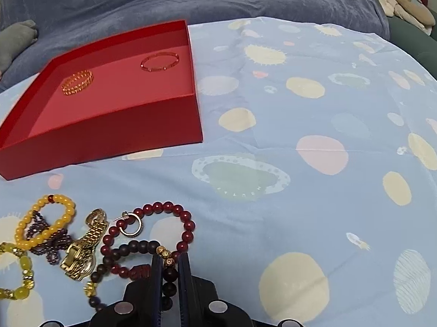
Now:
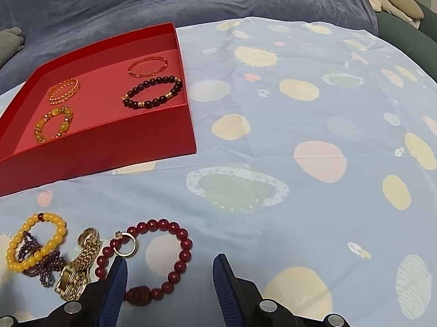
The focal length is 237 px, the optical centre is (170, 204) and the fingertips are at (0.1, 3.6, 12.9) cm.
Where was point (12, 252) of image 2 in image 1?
[20, 231]
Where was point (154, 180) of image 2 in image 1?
[161, 165]
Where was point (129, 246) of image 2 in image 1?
[135, 226]
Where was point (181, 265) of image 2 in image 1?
[183, 245]
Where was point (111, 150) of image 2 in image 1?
[121, 136]
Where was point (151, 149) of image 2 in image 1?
[159, 137]
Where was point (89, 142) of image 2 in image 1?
[101, 127]
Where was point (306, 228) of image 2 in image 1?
[305, 216]
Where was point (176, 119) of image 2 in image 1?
[184, 109]
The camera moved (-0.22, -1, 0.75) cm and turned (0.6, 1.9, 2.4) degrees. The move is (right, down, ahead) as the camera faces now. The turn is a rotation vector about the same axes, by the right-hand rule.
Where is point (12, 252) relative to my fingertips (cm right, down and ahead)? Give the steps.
Same point in image 1: (20, 231)
Lens distortion: too large to triangulate
Estimated depth ~ 17.7 cm
Right of the camera ~ -14.5 cm
Down from the camera ~ 4.4 cm
From the fingertips = (right, down, depth) - fingertips = (-14.5, 4.4, 17.7) - (0.1, 3.6, 12.9) = (-14.6, 0.8, 4.8) cm
Between the fingers? no
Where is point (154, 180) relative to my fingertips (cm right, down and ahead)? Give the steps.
Same point in image 1: (161, 165)
Lens distortion: small
With the camera's turn undone = (161, 165) rotated by (-0.6, -1.9, -2.4) degrees = (152, 168)
Parallax in y = 168 - 180 = -12 px
Pixels from centre = 168 - 204 = -36 px
Depth = (focal length * move down - pixels from centre * move ahead) / parallax = (237 * (-1) - (-36) * 0.75) / (-12) = (-237 - (-27)) / (-12) = -210 / (-12) = 17.5 cm
Right of the camera = (x - centre x) * depth / focal length = (154 - 170) * 17.5 / 237 = -1.2 cm
Down from the camera = (y - centre y) * depth / focal length = (180 - 204) * 17.5 / 237 = -1.8 cm
From the fingertips = (right, down, depth) - fingertips = (-1.2, -1.8, 17.5) - (0.1, 3.6, 12.9) = (-1.3, -5.4, 4.6) cm
Between the fingers? no
